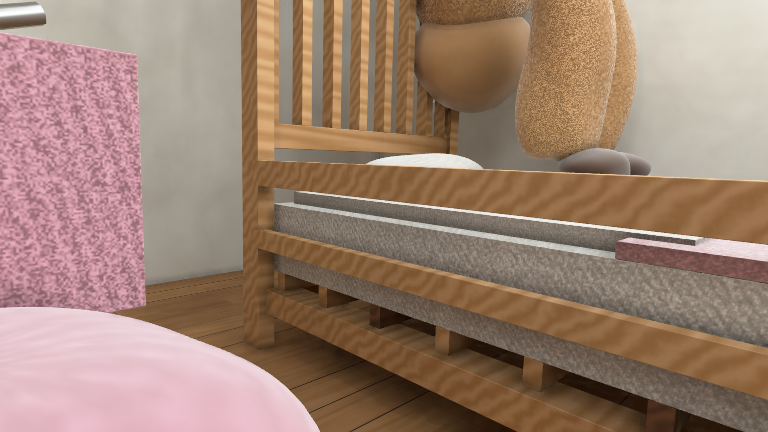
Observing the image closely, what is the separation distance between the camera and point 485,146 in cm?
262.5

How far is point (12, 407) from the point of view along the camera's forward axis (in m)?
0.249

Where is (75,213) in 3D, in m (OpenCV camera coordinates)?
(-0.349, -0.003, 0.528)

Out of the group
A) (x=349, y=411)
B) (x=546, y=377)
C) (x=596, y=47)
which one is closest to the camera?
(x=546, y=377)

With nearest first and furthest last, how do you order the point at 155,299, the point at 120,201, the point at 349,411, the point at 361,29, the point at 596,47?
the point at 120,201 < the point at 349,411 < the point at 596,47 < the point at 361,29 < the point at 155,299

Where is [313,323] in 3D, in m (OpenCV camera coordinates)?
(-0.204, 0.312, 1.353)

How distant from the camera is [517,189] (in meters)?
0.831

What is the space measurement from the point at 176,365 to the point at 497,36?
1.794 metres

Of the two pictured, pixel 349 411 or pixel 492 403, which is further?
pixel 349 411

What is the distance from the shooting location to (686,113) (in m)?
1.934

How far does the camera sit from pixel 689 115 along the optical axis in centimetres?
192.7

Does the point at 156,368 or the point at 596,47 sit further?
the point at 596,47

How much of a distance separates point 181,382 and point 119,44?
2212 mm

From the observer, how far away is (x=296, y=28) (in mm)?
1568

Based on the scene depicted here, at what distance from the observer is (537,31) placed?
5.022 feet

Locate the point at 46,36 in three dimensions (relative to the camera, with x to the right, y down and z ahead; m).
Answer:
(-1.351, -0.718, 1.867)

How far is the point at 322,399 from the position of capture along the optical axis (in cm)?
123.2

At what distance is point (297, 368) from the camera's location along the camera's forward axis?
140.8cm

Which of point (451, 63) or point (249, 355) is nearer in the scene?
point (249, 355)

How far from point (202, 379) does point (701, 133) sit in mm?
2178

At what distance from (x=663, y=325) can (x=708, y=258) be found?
118 millimetres

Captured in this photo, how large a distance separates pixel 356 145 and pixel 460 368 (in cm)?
101.0

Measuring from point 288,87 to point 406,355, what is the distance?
1995mm
